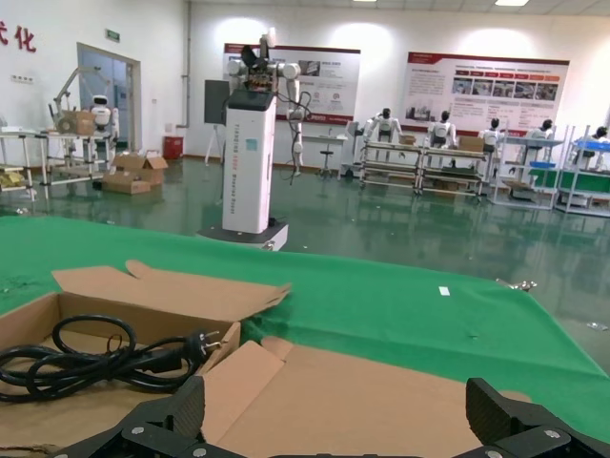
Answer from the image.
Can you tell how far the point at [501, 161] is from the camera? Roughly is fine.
It's roughly 544 centimetres from the lens.
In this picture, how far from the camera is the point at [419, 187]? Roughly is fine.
Its depth is about 574 centimetres.
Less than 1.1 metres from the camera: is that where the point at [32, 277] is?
yes
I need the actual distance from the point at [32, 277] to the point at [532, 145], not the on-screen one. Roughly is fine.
Roughly 612 centimetres.
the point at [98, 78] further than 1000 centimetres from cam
no
